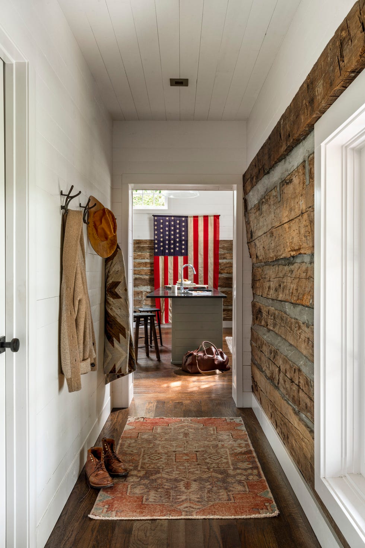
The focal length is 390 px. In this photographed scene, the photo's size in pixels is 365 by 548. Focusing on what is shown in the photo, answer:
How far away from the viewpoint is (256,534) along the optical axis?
182cm

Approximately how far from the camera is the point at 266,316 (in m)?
2.91

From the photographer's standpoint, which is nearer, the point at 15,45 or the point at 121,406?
the point at 15,45

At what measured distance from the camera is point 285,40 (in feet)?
7.52

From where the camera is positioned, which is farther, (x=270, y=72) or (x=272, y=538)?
(x=270, y=72)

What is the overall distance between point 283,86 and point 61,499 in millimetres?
2597

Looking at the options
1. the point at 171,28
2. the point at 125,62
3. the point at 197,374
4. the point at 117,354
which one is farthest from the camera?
the point at 197,374

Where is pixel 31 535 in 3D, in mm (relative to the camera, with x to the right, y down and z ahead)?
(-608, 1048, 1578)

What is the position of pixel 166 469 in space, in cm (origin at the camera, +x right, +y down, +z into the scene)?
(-10, 120, 242)

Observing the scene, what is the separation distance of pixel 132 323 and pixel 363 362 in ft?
8.28

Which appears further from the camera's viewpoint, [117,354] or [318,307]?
[117,354]

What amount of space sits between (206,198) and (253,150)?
15.9ft

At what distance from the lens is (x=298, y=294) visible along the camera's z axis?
80.4 inches

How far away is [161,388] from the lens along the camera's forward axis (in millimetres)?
4113

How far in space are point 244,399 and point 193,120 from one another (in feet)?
8.51

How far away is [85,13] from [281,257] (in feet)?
5.72

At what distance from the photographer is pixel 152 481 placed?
2289 mm

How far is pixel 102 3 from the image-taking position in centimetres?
202

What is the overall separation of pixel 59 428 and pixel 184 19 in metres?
2.28

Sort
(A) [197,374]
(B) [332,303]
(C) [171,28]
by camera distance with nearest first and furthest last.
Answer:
(B) [332,303] → (C) [171,28] → (A) [197,374]

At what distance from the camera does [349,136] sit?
152 cm

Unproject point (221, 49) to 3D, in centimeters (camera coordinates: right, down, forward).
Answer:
(24, -141, 246)

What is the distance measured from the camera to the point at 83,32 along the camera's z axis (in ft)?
7.50
